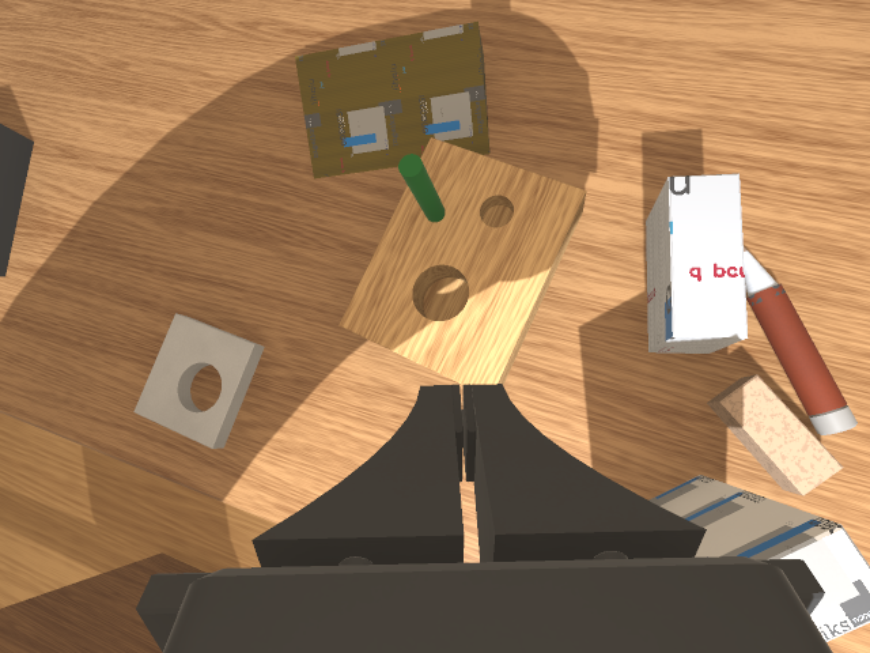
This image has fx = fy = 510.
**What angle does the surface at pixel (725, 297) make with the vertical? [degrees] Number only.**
90

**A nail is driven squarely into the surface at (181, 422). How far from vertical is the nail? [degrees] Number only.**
0

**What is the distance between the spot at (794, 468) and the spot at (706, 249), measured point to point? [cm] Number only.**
10.4

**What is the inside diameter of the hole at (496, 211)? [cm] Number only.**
1.8

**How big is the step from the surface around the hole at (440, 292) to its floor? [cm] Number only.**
2.5

